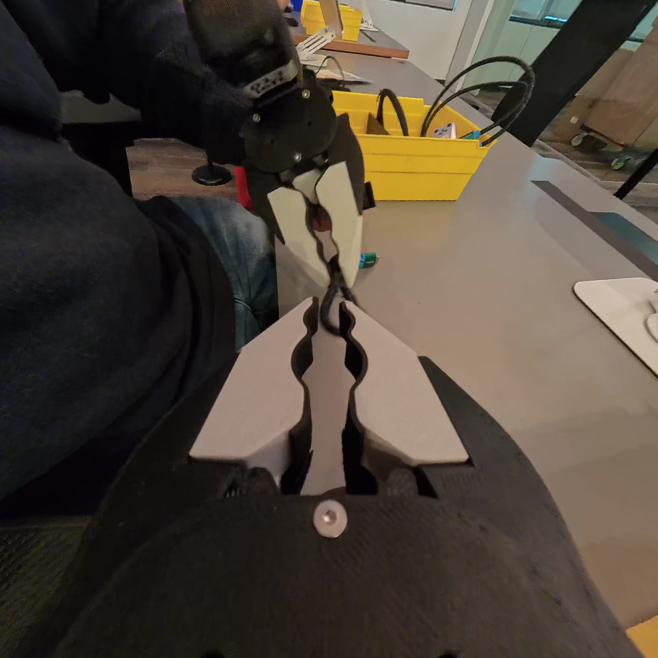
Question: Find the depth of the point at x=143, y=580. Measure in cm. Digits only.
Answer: 4.2

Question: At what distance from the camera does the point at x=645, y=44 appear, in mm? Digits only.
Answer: 2433

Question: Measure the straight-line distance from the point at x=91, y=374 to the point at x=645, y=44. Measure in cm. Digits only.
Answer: 449.3

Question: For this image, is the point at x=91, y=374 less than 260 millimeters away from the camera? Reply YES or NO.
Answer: YES.

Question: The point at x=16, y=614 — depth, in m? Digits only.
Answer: 0.110

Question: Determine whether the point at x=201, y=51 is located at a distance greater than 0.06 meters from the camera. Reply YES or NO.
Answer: YES.

